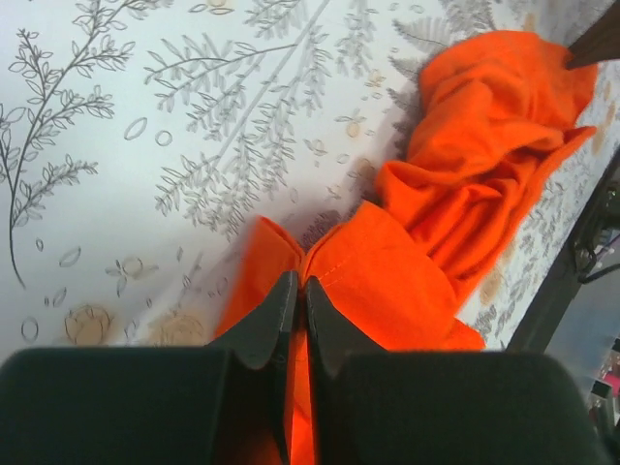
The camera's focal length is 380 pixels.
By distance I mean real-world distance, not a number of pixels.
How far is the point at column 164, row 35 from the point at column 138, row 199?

About 6.5 centimeters, straight-line.

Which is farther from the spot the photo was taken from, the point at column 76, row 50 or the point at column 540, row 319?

The point at column 540, row 319 is further away.

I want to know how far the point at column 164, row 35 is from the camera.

Depth: 14.7 centimeters.

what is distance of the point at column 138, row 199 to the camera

15.5 centimeters or so.

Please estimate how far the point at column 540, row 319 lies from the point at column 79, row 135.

Around 53.4 centimeters, point to point.

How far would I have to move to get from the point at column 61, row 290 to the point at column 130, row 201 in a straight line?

Approximately 4.3 centimeters.

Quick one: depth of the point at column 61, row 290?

Somewhere near 14.5 centimeters.

